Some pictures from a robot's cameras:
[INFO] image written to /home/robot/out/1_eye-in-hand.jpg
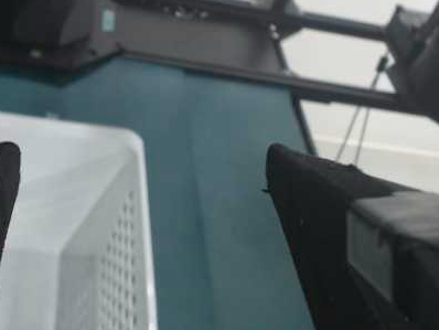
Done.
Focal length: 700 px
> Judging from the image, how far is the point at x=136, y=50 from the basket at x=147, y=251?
They're about 42.6 cm apart.
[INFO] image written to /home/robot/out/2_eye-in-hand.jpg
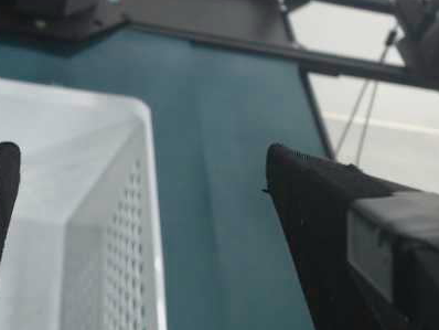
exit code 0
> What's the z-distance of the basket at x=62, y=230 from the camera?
Estimated at 58.0 cm.
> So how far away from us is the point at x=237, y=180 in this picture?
The camera is 69.2 cm from the point at x=237, y=180.
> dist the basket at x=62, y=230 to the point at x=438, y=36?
Around 54.8 cm, point to point.
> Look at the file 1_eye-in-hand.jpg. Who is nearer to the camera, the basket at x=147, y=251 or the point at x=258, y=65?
The basket at x=147, y=251 is in front.
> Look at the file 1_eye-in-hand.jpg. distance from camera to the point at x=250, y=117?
Looks like 82.3 cm.
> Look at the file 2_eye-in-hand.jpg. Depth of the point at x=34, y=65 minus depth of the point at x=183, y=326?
Close to 16.1 cm.
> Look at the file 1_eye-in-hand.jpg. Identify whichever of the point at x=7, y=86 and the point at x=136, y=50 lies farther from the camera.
The point at x=136, y=50, by depth.
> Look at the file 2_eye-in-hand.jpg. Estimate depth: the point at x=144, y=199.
Around 47.5 cm.
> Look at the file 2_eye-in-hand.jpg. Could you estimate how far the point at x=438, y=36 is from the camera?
Its depth is about 88.6 cm.
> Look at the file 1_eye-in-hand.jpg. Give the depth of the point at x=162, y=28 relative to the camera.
I'd say 90.0 cm.
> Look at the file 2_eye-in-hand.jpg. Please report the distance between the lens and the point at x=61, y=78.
The point at x=61, y=78 sits about 71.1 cm away.
